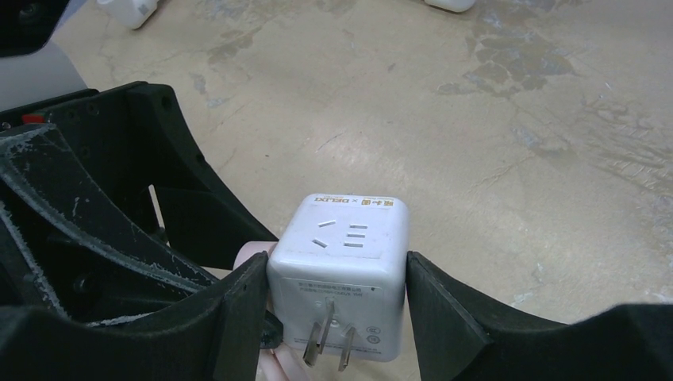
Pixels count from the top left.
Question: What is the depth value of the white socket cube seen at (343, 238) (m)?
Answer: I'd estimate 0.144 metres.

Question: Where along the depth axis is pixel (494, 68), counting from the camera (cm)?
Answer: Estimated at 31.5 centimetres.

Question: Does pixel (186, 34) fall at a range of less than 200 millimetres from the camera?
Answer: no

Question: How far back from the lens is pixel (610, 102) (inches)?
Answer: Looks like 11.0 inches.

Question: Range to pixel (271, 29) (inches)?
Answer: About 15.5 inches from the camera.

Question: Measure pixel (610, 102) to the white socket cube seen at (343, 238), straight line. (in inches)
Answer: Just about 10.8 inches.

